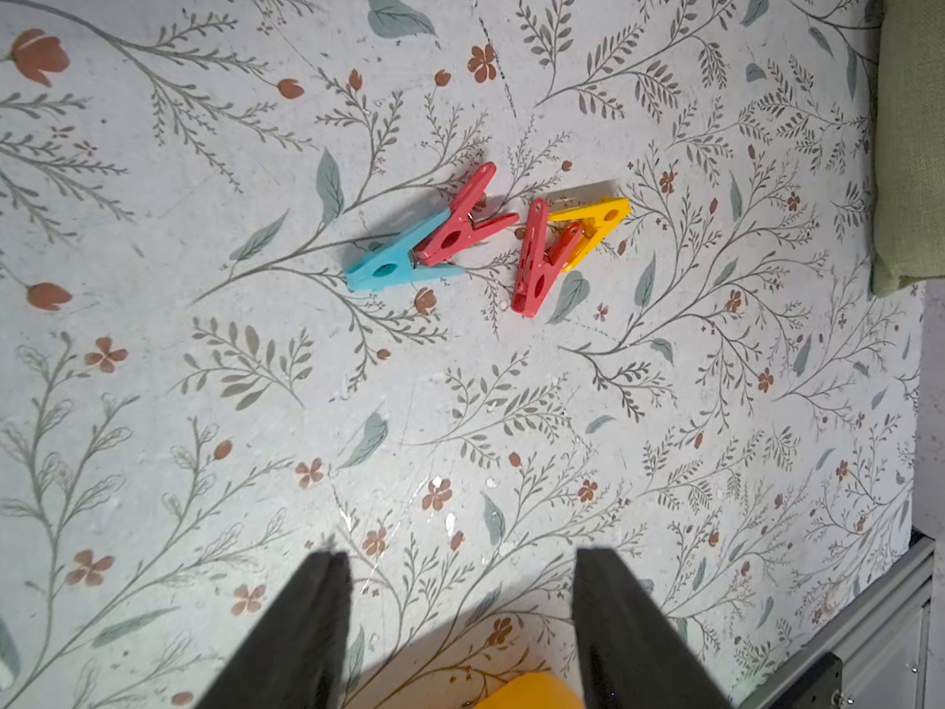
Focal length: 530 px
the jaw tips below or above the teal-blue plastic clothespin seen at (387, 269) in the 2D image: below
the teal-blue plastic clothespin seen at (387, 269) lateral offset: 3.9 centimetres left
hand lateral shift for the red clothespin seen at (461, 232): 0.6 centimetres left
